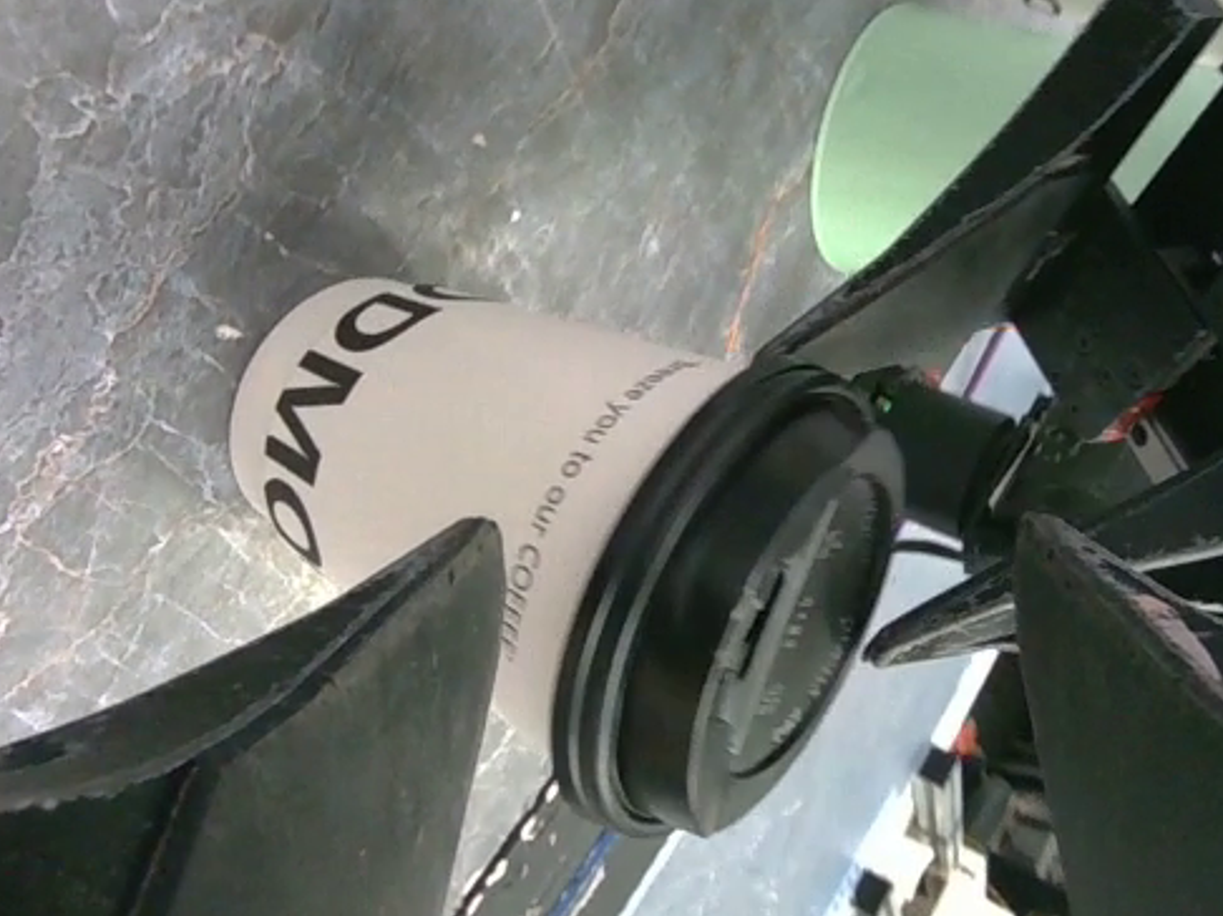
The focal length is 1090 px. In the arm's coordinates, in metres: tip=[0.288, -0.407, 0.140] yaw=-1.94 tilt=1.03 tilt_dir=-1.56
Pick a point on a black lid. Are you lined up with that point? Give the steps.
Black lid: at (746, 557)
Spot straight below the gripper: (207, 308)
Error right in the image ≈ 0.008 m
Error up in the image ≈ -0.013 m
Image right, in the arm's axes = (cos(yaw), sin(yaw)) = (cos(-1.94), sin(-1.94)) = (-0.361, -0.933)
Image up, in the arm's axes = (-sin(yaw), cos(yaw)) = (0.933, -0.361)
Move = error right × image right + error up × image up = 0.008 × (-0.361, -0.933) + (-0.013) × (0.933, -0.361) = (-0.015, -0.003) m
New position = tip + move = (0.288, -0.407) + (-0.015, -0.003) = (0.273, -0.410) m
Length of the move = √((-0.015)² + (-0.003)²) = 0.015 m
Lined up (within 0.02 m)? 0.015 < 0.02, so yes
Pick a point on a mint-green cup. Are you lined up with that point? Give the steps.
Mint-green cup: at (939, 76)
Spot straight below the gripper: (207, 308)
Error right in the image ≈ 0.258 m
Error up in the image ≈ -0.012 m, after correcting for the viewing angle (in raw pixels, the point is above the landing spot)
Image right, in the arm's axes = (cos(yaw), sin(yaw)) = (cos(-1.94), sin(-1.94)) = (-0.361, -0.933)
Image up, in the arm's axes = (-sin(yaw), cos(yaw)) = (0.933, -0.361)
Move = error right × image right + error up × image up = 0.258 × (-0.361, -0.933) + (-0.012) × (0.933, -0.361) = (-0.104, -0.236) m
New position = tip + move = (0.288, -0.407) + (-0.104, -0.236) = (0.184, -0.643) m
Length of the move = √((-0.104)² + (-0.236)²) = 0.258 m
Lined up (within 0.02 m)? 0.258 ≥ 0.02, so no
